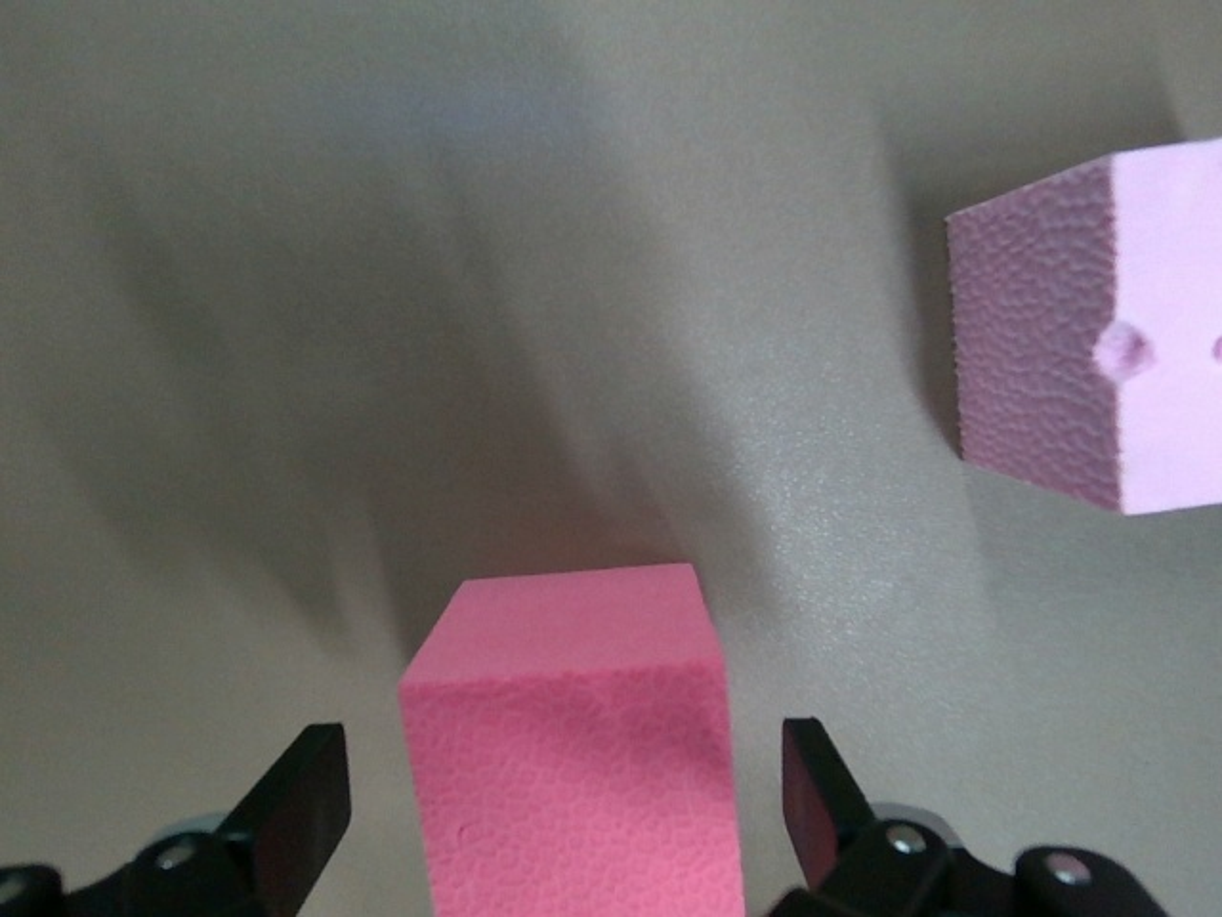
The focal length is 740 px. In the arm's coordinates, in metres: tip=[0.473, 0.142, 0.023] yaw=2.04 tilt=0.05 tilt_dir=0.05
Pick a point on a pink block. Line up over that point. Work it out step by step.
Pink block: at (566, 711)
Spot straight below the gripper: (566, 730)
Error right in the picture ≈ 0.003 m
Error up in the picture ≈ 0.021 m
Picture right, in the arm's axes = (cos(yaw), sin(yaw)) = (cos(2.04), sin(2.04)) = (-0.452, 0.892)
Picture up, in the arm's axes = (-sin(yaw), cos(yaw)) = (-0.892, -0.452)
Move = error right · picture right + error up · picture up = 0.003 · (-0.452, 0.892) + 0.021 · (-0.892, -0.452) = (-0.020, -0.007) m
New position = tip + move = (0.473, 0.142) + (-0.020, -0.007) = (0.453, 0.135) m
Distance to move = √((-0.020)² + (-0.007)²) = 0.021 m
Lined up to begin with (within 0.02 m)? 0.021 ≥ 0.02, so no
